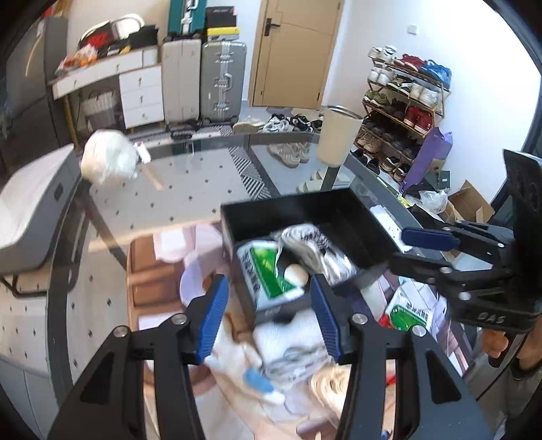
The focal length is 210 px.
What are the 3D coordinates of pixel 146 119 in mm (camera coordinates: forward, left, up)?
(1296, 982, 839)

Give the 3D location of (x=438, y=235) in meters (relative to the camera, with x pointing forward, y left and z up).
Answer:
(0.140, -0.149, -0.009)

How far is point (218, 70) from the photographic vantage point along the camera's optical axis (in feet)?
3.962

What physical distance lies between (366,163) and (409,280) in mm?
1301

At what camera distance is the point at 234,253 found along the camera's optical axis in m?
0.181

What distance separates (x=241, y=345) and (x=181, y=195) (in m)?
0.248

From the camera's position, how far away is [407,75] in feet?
3.259

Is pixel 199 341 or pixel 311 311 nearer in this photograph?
pixel 199 341

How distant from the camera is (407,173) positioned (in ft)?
3.976

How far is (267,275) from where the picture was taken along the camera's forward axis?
0.221m

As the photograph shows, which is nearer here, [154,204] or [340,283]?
[340,283]

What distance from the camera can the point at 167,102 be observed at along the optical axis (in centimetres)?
126.5

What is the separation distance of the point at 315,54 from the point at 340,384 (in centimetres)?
259.9

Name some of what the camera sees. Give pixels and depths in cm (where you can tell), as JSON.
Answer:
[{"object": "glass tabletop", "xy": [204, 176]}, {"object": "door", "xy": [298, 51], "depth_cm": 162.2}, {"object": "black box", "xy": [339, 216], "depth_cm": 28.9}]

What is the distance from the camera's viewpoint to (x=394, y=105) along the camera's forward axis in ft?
4.009

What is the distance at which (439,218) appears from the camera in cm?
59.4

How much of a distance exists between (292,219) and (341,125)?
0.237 metres
